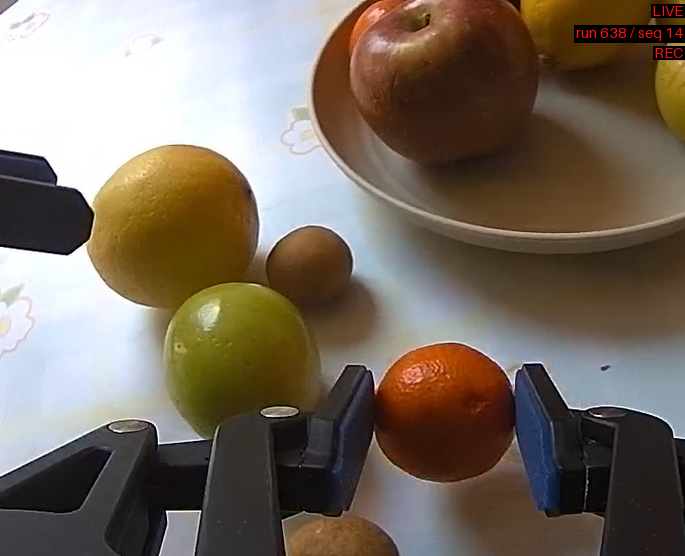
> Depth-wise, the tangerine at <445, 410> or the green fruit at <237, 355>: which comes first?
tangerine
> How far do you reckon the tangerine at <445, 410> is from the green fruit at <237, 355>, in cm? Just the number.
6.8
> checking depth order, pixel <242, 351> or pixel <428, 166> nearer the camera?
pixel <242, 351>
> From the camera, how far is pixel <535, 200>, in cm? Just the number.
23.8
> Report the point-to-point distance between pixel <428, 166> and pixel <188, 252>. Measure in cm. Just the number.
9.8
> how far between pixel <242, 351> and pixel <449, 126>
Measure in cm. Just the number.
10.2
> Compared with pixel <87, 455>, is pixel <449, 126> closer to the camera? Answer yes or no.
no
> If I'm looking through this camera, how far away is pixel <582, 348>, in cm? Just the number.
20.3
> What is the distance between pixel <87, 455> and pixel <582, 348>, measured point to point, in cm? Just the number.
15.8
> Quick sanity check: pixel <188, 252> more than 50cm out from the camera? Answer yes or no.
no
